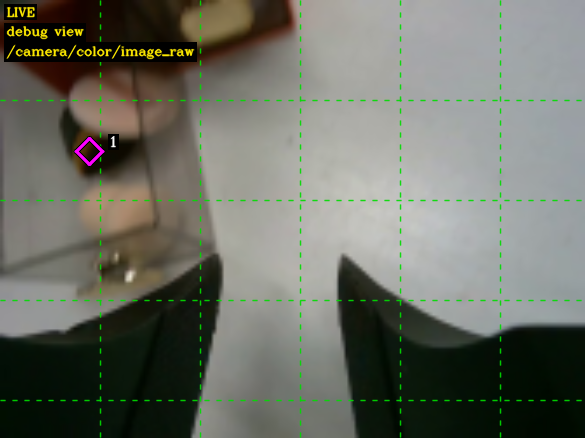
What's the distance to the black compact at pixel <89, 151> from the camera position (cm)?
Around 20.9 cm.
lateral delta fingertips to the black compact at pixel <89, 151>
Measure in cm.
Around 11.3 cm left.
